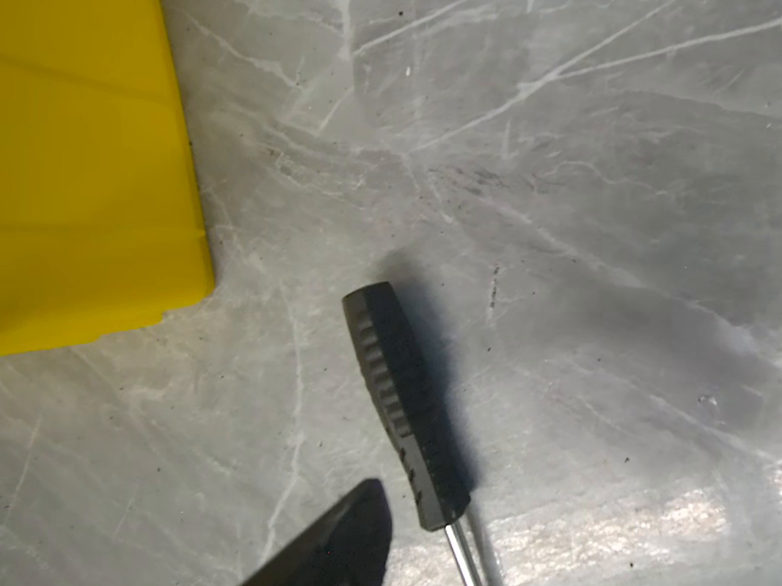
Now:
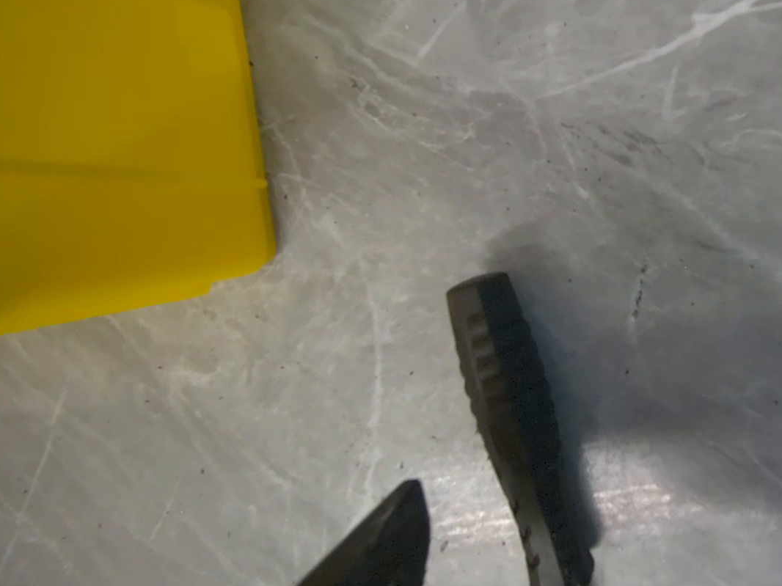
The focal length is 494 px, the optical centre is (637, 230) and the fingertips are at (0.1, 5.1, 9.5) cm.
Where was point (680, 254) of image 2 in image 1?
[521, 257]
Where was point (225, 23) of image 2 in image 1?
[168, 114]
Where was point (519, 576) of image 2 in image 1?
[414, 517]
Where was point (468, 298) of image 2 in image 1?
[356, 301]
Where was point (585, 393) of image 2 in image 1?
[459, 370]
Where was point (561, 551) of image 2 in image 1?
[439, 486]
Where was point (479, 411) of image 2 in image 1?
[370, 387]
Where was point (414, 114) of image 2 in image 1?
[318, 171]
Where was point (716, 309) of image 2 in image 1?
[550, 295]
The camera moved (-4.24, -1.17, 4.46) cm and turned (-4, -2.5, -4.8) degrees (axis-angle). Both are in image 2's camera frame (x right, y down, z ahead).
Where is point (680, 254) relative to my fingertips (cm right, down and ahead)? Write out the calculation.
Match in image 1: (521, 257)
Lens distortion: small
With the camera's turn undone = (521, 257) rotated by (4, 2.5, 4.8) degrees = (543, 214)
Shift in x = 543 - 680 = -137 px
Pixels from centre = 543 - 637 = -94 px
Depth = (focal length * move right - pixels from centre * move ahead) / shift = (494 * (-4.24) - (-94) * 4.46) / (-137) = (-2094.56 - (-419.24)) / (-137) = -1675.32 / (-137) = 12.2 cm
Right of the camera = (x - centre x) * depth / focal length = (680 - 637) * 12.2 / 494 = 1.1 cm
Down from the camera = (y - centre y) * depth / focal length = (254 - 230) * 12.2 / 494 = 0.6 cm
Offset = (right, down, depth) - fingertips = (1.1, 0.6, 12.2) - (0.1, 5.1, 9.5) = (1.0, -4.5, 2.7) cm
Is that point where the fingertips would close? no
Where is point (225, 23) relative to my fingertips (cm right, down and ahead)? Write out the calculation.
Match in image 1: (168, 114)
Lens distortion: small, but non-square pixels can throw off triangulation
Depth by eye ≈ 12.4 cm
Right of the camera ≈ -10.4 cm
Down from the camera ≈ -4.9 cm
Offset = (right, down, depth) - fingertips = (-10.4, -4.9, 12.4) - (0.1, 5.1, 9.5) = (-10.5, -10.0, 2.9) cm
Is that point where the fingertips would close? no
